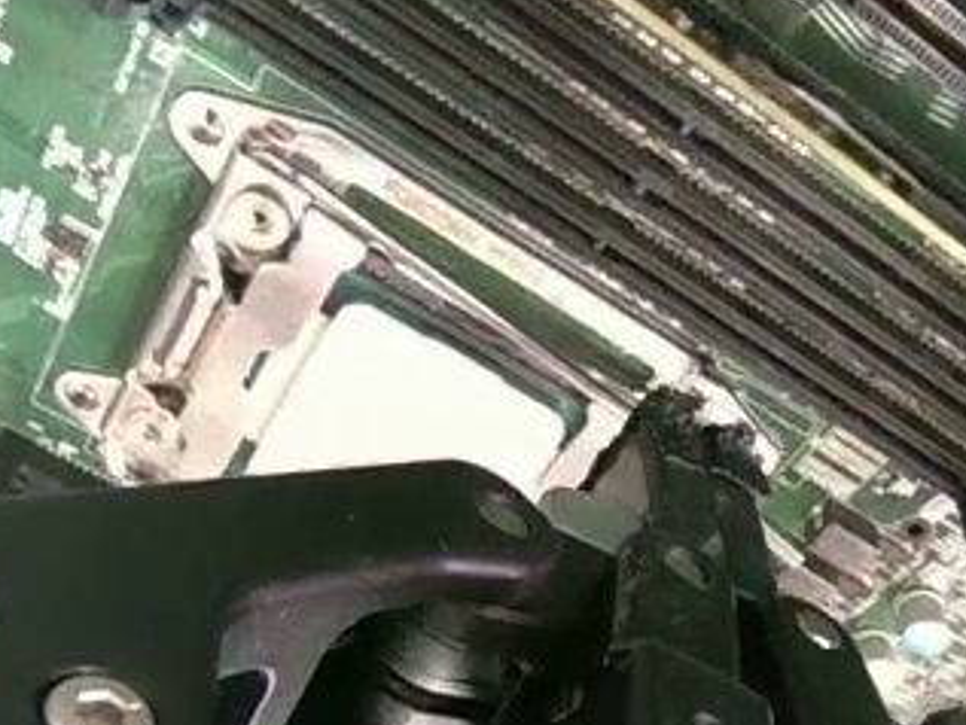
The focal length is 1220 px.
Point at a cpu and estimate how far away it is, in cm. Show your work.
Pixel: (400, 382)
Edges: (290, 385), (542, 402)
Span in pixels = sqrt((542 - 290)^2 + (402 - 385)^2) = 253 px
Physical span ≈ 3.9 cm
Depth = focal length * physical span / span in pixels = 1220 * 3.9 / 253 = 18.8 cm
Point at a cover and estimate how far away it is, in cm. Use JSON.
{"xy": [278, 303], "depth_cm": 17.5}
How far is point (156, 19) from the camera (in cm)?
14.3
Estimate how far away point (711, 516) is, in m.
0.13
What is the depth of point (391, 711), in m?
0.11
